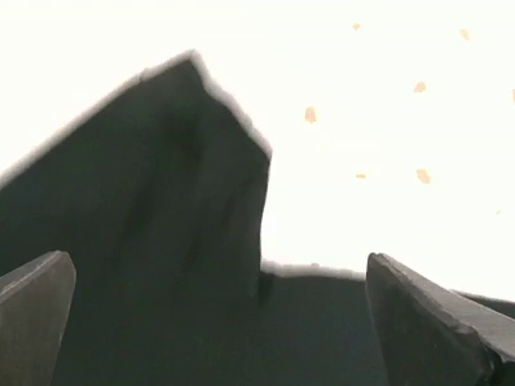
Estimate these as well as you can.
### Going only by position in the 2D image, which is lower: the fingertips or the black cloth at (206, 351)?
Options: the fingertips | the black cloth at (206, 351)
the black cloth at (206, 351)

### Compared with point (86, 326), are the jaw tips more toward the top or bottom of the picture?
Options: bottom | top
top

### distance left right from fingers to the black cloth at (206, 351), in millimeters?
17 millimeters to the left

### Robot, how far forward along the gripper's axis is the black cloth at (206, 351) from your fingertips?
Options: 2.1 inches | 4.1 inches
2.1 inches

